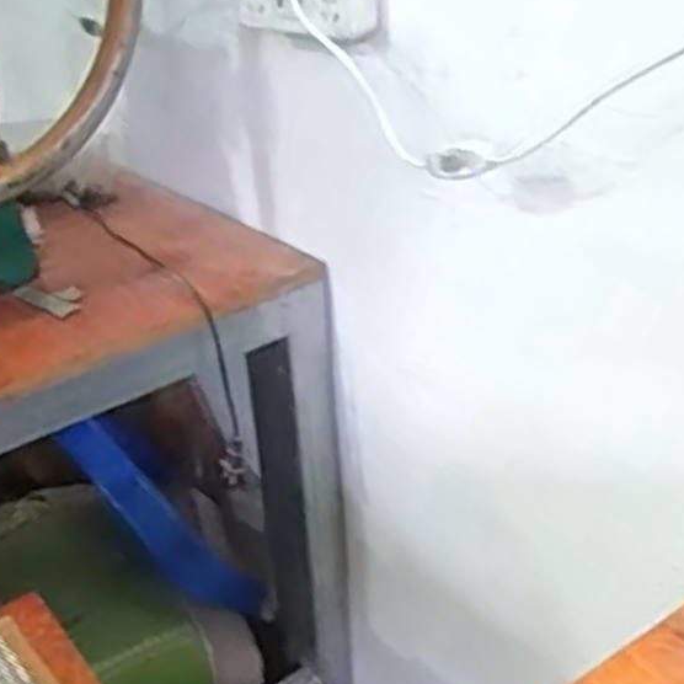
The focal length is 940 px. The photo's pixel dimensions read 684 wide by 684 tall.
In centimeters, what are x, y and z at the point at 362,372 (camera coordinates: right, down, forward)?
(2.1, 3.4, 102.1)

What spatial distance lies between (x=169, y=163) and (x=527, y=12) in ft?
2.316

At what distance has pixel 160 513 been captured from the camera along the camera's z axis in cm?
123.4

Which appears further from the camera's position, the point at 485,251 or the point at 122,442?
the point at 122,442

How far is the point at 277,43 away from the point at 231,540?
645 mm

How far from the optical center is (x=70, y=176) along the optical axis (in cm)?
119.0

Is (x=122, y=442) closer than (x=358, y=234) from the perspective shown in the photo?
No

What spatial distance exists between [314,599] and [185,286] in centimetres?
48.2

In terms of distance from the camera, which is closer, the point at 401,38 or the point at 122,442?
the point at 401,38

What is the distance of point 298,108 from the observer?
0.903 m

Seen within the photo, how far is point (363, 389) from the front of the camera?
1.036m

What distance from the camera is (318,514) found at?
110.3 centimetres

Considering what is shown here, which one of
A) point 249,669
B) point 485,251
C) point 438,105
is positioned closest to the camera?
point 438,105

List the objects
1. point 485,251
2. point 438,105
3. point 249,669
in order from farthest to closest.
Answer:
point 249,669 → point 485,251 → point 438,105

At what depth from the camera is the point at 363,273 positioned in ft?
3.103

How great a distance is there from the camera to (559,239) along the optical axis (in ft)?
2.697

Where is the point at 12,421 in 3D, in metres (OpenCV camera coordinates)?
(-0.280, 0.068, 0.776)

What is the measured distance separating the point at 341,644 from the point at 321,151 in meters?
0.659

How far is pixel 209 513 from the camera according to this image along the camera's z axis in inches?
47.77

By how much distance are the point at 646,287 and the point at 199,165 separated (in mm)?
700

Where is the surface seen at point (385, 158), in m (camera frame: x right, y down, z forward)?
(0.036, -0.158, 0.825)

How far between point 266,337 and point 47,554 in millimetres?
540

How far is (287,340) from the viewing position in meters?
0.961
